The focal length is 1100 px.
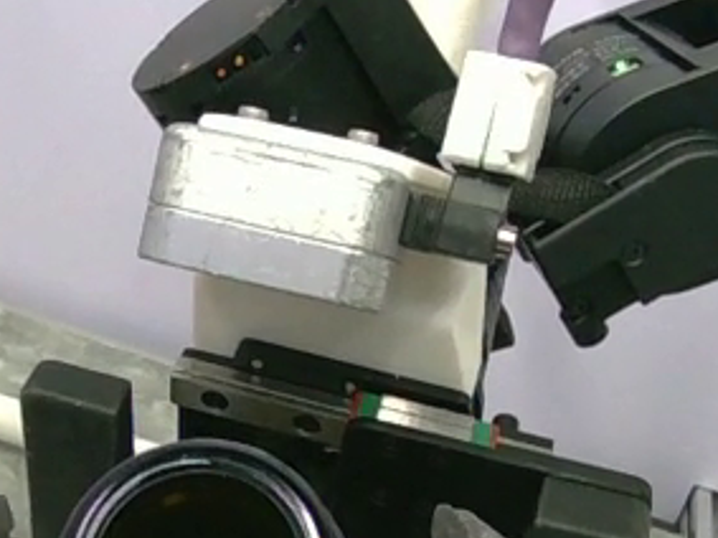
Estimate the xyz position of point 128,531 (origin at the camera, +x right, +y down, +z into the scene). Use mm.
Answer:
(-22, 25, 101)

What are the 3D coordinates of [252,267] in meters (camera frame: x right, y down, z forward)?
(-0.018, 0.000, 0.180)

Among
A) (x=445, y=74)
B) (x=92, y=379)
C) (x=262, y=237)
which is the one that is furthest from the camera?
(x=445, y=74)

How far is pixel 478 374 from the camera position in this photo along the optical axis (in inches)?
9.72

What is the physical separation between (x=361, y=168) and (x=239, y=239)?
0.075 feet

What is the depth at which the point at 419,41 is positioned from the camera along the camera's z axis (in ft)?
0.890

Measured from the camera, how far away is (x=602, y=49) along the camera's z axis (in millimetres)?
310

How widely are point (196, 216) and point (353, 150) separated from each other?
28 mm

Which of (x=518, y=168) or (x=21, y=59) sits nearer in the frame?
(x=518, y=168)

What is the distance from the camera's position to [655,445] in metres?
0.743

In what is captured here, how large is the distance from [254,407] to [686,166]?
0.120 meters

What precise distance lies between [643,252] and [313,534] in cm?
19.3

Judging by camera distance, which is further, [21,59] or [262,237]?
[21,59]

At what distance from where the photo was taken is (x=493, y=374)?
2.471 feet

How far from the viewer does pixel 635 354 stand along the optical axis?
725 mm

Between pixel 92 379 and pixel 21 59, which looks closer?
pixel 92 379

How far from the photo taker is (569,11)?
664mm

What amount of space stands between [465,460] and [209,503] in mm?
114

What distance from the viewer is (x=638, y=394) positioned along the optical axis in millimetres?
733

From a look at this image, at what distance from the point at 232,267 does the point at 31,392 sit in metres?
0.056

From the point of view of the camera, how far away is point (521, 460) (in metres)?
0.211

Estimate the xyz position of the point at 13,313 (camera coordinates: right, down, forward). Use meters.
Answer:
(-0.244, 0.031, 0.757)

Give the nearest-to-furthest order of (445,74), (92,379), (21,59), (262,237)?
(262,237)
(92,379)
(445,74)
(21,59)
